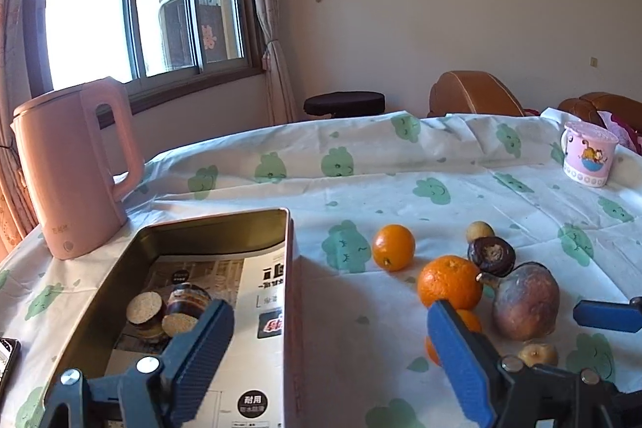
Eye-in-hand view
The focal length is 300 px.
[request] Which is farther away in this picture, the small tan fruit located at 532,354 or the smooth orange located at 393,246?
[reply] The smooth orange
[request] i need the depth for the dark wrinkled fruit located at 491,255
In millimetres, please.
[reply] 210 millimetres
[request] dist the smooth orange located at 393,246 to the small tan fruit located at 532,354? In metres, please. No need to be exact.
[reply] 0.13 metres
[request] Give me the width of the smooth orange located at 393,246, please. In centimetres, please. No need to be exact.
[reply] 3 centimetres
